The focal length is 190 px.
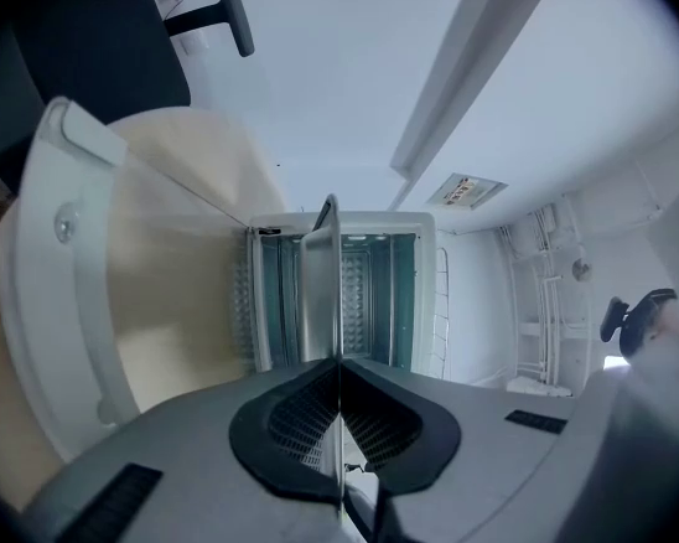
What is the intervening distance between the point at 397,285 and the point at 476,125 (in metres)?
0.986

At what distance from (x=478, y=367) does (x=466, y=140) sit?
2.254 metres

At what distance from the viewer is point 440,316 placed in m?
1.804

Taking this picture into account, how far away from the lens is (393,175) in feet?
3.965

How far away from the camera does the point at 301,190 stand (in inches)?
56.57

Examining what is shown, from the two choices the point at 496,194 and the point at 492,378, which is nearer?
the point at 496,194

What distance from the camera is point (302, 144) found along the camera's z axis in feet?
3.218

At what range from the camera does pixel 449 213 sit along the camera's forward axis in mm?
1593

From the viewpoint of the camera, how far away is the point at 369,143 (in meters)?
0.995

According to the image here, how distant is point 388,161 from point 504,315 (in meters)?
2.249

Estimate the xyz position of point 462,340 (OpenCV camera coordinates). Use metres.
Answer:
(1.348, 0.767, 1.780)

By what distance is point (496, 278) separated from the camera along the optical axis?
1906mm

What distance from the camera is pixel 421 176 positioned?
3.533 ft

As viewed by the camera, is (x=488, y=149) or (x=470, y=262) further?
(x=470, y=262)

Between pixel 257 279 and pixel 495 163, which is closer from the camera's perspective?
pixel 257 279

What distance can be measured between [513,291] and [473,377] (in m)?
1.136

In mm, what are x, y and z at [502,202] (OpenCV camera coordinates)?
(1499, -619, 1328)

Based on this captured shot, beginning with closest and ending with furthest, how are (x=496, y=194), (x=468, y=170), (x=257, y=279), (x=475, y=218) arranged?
1. (x=257, y=279)
2. (x=468, y=170)
3. (x=496, y=194)
4. (x=475, y=218)

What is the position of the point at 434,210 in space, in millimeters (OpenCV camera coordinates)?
(863, -554, 1540)

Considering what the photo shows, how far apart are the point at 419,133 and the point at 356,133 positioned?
382 millimetres

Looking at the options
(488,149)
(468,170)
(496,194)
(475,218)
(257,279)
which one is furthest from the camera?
(475,218)

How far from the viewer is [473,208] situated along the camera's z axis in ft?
4.891

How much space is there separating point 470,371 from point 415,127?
7.798 feet
